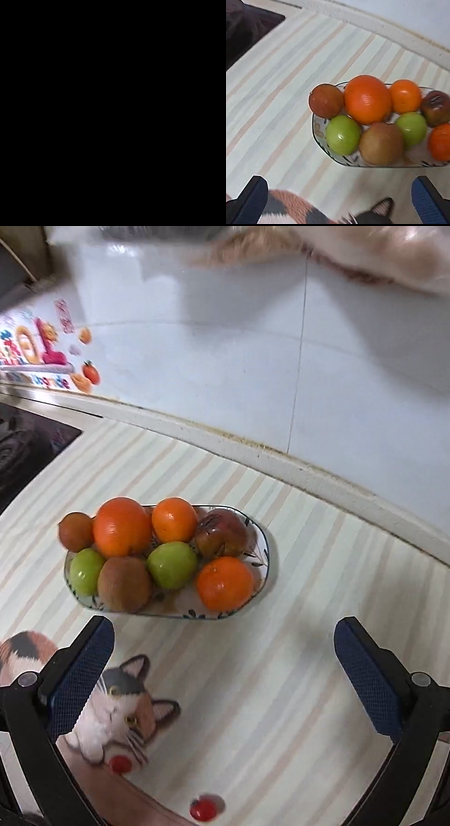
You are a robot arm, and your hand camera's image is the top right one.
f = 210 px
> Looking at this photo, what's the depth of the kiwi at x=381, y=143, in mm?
Its depth is about 289 millimetres.
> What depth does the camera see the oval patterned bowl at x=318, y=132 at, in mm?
Around 344 millimetres.
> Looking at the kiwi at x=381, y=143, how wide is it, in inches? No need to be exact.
That'd be about 3 inches.
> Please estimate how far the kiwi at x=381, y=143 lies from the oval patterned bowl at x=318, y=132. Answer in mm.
108 millimetres or so.
